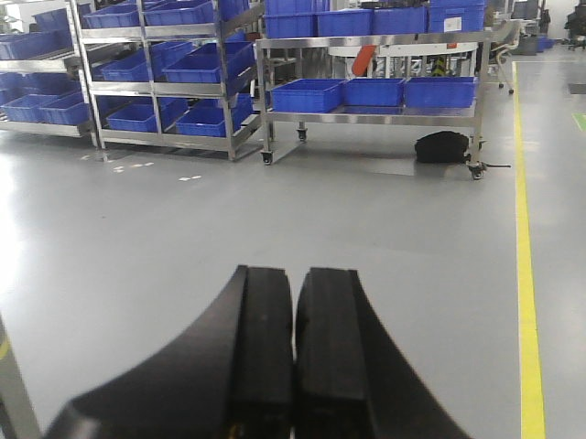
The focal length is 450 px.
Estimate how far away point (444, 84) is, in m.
2.939
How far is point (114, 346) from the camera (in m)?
1.447
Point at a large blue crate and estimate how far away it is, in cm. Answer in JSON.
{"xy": [361, 91], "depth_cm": 311.9}
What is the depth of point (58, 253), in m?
2.039
